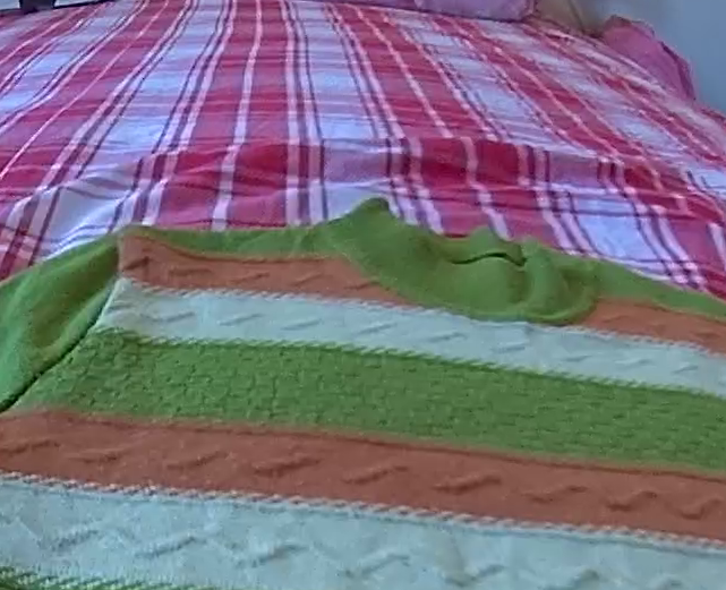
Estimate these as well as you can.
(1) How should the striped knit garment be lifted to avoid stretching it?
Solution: Gently, supporting its weight from underneath
(2) Find the depth of the point at (522,453). Measure in cm. No need to be exact.
Solution: 24 cm
(3) The knitted sweater at pixel (420,572) to the point at (676,217), how far (cm)? No need to be exact.
Solution: 38 cm
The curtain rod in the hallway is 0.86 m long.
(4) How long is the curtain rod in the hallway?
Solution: 0.86 m
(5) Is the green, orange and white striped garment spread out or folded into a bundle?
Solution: Spread out
(6) Work out how far the knitted sweater at pixel (420,572) is from the camera's viewpoint. Measure in cm. No need to be exact.
Solution: 18 cm
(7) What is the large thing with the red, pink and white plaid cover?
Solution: A bed
